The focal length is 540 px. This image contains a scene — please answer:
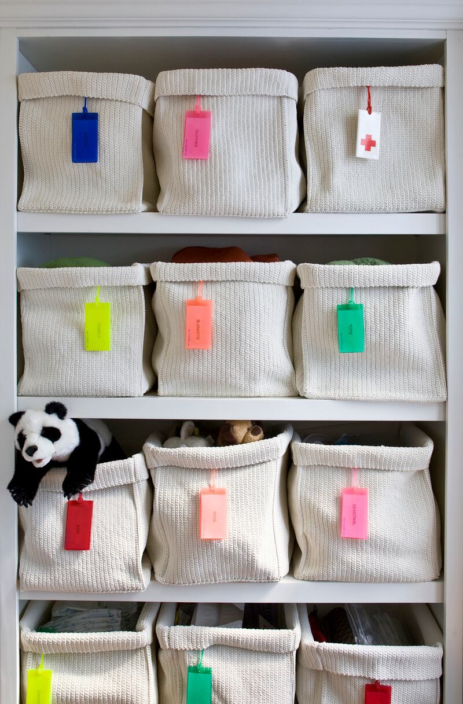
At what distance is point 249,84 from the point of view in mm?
1317

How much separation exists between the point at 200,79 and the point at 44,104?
0.39 metres

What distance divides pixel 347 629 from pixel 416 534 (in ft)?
1.28

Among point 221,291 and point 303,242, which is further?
point 303,242

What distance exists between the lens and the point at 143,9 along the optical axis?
4.20ft

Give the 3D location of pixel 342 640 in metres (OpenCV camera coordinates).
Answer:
(0.31, 0.81, 1.51)

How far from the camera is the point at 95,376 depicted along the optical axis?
135cm

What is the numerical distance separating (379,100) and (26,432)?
1.18 m

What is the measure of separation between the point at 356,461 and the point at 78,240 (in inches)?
42.5

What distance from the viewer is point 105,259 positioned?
5.68 feet

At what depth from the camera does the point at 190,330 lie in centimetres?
133

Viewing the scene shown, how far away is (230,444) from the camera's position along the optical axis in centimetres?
142

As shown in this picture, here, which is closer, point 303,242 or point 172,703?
point 172,703

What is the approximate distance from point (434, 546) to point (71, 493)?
3.00 ft

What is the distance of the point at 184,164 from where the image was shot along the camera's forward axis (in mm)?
1332

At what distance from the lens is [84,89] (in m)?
1.32

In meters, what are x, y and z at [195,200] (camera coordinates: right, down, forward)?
(-0.09, -0.37, 1.34)

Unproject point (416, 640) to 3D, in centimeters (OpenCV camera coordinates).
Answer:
(52, 82, 153)

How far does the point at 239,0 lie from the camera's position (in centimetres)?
126

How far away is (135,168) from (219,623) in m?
1.22
